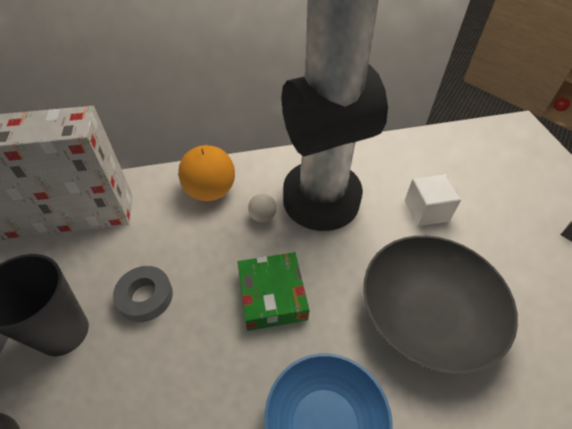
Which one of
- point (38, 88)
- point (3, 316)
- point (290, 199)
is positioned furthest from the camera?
point (38, 88)

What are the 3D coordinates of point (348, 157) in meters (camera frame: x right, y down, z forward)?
(0.076, -0.069, 0.490)

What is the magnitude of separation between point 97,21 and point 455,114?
5.111 ft

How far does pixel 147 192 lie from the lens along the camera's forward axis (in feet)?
1.965

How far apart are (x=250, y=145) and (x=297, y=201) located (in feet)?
1.713

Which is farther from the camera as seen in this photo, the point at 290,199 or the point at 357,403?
the point at 290,199

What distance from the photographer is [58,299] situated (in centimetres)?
38.4

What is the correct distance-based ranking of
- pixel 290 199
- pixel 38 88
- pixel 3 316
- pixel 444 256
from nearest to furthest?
pixel 3 316, pixel 444 256, pixel 290 199, pixel 38 88

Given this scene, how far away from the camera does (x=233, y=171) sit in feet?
1.860

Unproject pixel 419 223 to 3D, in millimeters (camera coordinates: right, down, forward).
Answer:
(186, 13, 559)

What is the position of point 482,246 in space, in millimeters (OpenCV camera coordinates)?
(266, 43, 546)

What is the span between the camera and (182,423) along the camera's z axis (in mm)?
407

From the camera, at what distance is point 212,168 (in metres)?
0.538

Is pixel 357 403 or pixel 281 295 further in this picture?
pixel 281 295

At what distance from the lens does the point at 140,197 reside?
59.3cm

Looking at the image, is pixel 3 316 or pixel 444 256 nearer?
pixel 3 316

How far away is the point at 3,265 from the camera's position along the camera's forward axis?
400 mm

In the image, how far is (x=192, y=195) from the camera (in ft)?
1.832

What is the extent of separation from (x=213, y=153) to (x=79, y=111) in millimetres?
166

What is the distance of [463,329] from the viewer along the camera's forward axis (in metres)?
0.467

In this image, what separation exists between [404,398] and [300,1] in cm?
70.9

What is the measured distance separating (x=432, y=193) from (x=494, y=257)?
0.119 meters

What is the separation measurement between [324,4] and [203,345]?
0.371 metres
